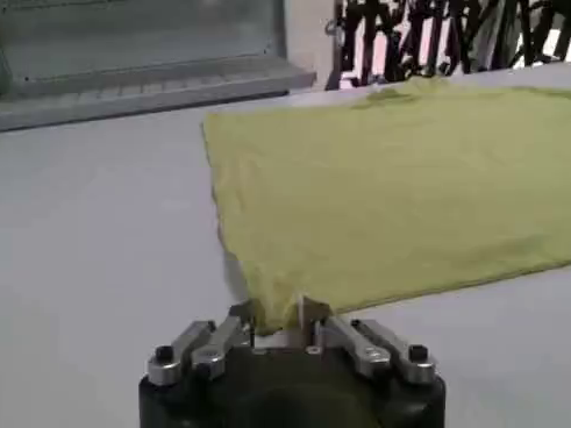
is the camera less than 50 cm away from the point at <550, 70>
no
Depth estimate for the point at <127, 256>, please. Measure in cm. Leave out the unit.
28.1
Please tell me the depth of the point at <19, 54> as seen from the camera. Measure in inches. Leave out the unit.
43.3
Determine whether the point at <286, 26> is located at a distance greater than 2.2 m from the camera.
no
